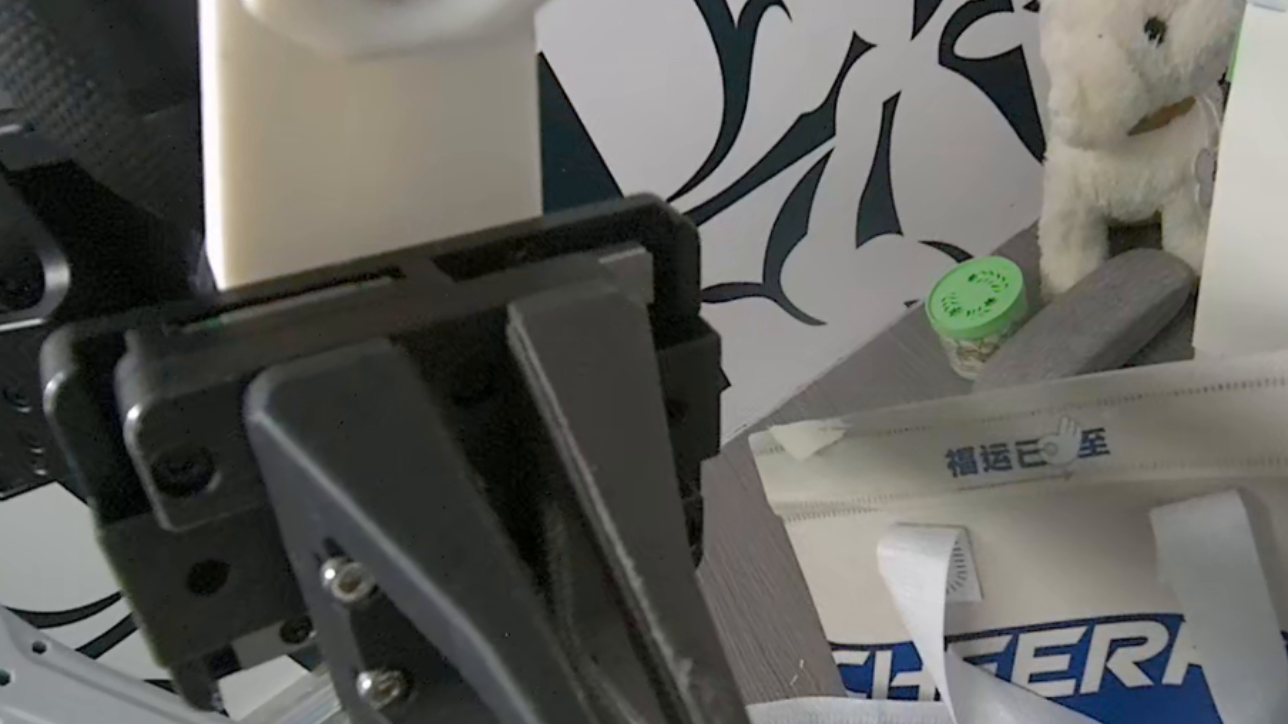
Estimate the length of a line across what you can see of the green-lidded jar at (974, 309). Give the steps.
True size ≈ 7.1 cm
Endpoints: (944, 344), (1015, 264)
Size in pixels = sqrt((1015 - 944)^2 + (344 - 264)^2) = 107 px
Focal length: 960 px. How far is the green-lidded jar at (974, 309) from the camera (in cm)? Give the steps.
Depth = focal length * true size / size in pixels = 960 * 7.1 / 107 = 63.7 cm
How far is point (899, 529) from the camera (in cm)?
32.7
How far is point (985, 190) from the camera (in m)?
0.81
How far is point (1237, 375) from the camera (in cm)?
26.7
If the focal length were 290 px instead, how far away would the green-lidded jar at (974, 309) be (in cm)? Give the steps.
Depth = focal length * true size / size in pixels = 290 * 7.1 / 107 = 19.2 cm
